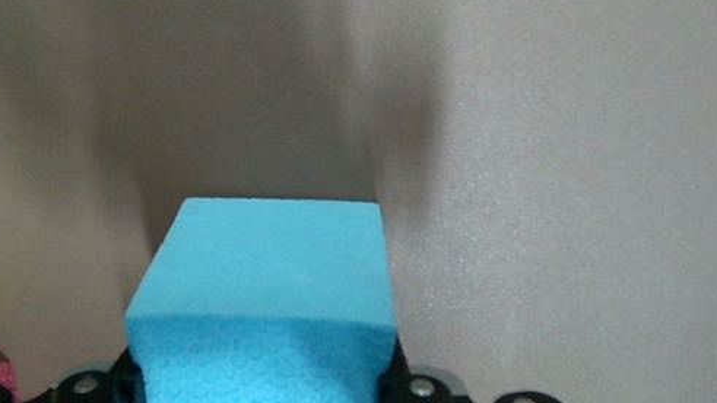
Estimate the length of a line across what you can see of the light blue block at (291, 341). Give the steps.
True span ≈ 5.5 cm
Edge pixels: (130, 341), (393, 341)
Span in pixels = 393 - 130 = 263 px
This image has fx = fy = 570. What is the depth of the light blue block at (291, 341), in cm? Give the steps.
Depth = focal length × true span / span in pixels = 570 × 5.5 / 263 = 11.9 cm
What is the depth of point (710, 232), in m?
0.167
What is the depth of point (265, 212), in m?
0.164
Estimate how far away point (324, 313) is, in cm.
11.8
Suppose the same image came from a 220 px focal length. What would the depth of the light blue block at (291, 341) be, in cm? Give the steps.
Depth = focal length × true span / span in pixels = 220 × 5.5 / 263 = 4.6 cm
